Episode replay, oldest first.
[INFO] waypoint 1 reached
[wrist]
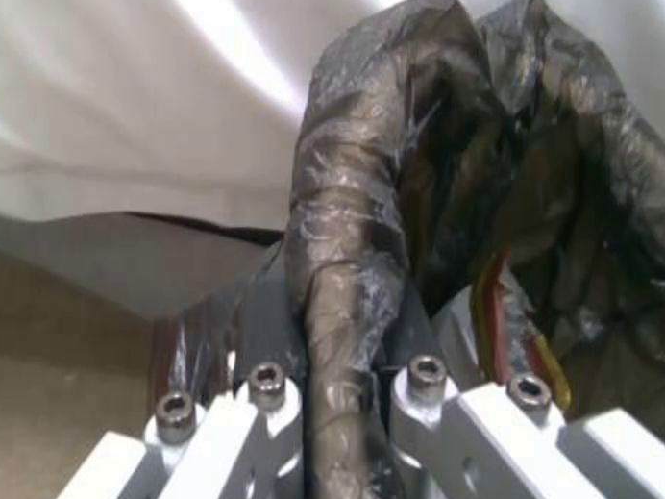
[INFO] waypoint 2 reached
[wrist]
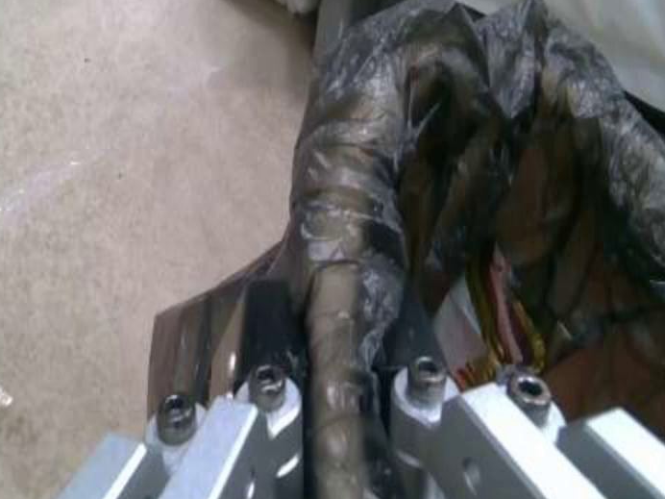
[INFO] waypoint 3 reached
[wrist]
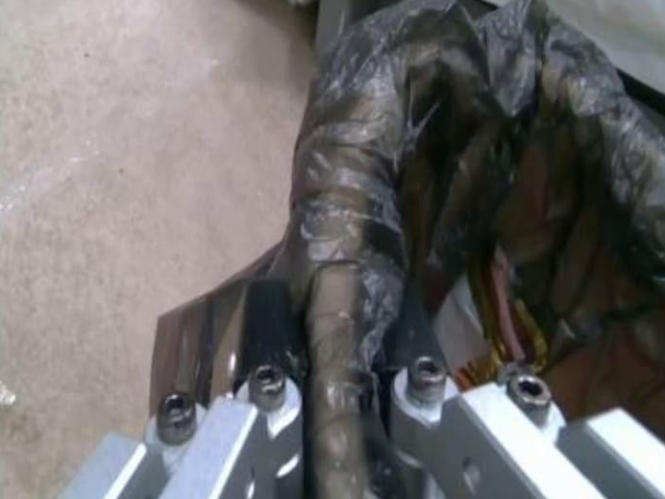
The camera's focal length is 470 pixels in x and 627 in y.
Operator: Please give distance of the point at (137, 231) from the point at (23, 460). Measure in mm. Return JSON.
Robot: {"result_mm": 239}
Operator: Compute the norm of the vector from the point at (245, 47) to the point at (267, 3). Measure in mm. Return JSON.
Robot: {"result_mm": 125}
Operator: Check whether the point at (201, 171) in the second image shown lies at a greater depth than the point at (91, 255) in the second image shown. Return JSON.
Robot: {"result": true}
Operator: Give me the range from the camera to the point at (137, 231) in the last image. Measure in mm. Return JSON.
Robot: {"result_mm": 580}
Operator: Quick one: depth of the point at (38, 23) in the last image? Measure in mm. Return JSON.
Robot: {"result_mm": 706}
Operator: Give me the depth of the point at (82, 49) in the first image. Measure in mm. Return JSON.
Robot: {"result_mm": 197}
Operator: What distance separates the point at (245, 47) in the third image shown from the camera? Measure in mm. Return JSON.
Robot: {"result_mm": 823}
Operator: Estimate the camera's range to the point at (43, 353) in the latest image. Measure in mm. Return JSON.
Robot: {"result_mm": 472}
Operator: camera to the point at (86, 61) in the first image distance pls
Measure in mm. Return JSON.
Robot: {"result_mm": 202}
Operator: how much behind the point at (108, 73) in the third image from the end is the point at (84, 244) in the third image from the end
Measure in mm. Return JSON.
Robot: {"result_mm": 270}
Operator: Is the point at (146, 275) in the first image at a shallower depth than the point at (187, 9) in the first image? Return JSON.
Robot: {"result": false}
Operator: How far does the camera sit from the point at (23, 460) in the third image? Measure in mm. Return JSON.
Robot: {"result_mm": 420}
